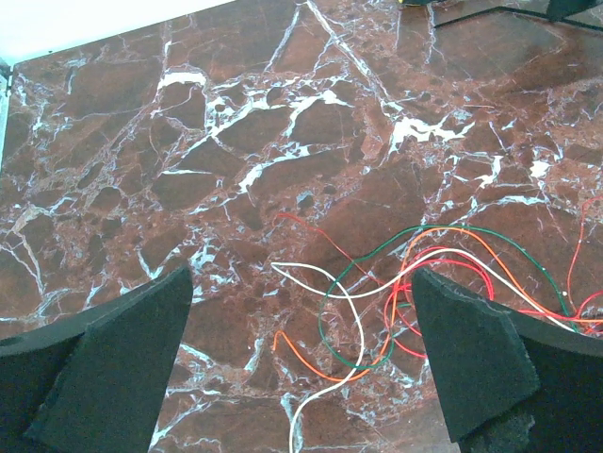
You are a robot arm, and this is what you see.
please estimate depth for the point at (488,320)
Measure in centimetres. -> 9.1 centimetres
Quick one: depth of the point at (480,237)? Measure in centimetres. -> 33.4 centimetres
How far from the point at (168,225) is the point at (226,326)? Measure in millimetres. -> 125 millimetres
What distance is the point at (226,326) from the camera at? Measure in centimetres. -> 33.0 centimetres
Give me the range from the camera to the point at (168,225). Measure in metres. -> 0.379 metres
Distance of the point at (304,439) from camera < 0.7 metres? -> yes
